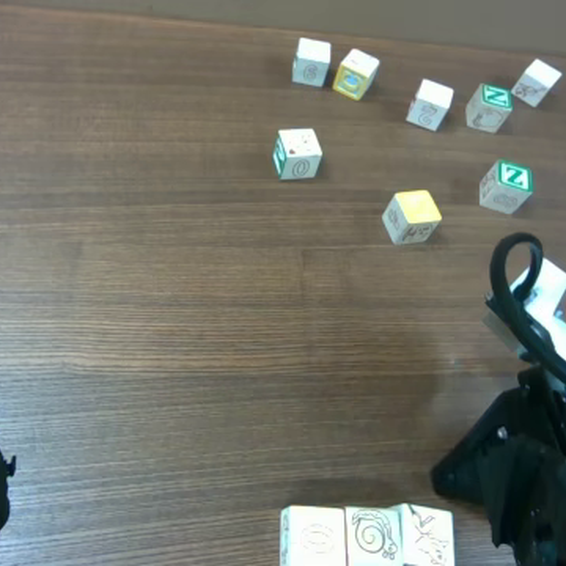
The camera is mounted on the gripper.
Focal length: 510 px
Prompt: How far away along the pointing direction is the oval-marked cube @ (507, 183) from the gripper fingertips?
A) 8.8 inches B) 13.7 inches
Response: B

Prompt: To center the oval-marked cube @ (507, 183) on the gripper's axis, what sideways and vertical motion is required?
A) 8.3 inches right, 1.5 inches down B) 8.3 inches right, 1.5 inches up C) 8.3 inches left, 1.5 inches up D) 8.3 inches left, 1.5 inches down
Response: A

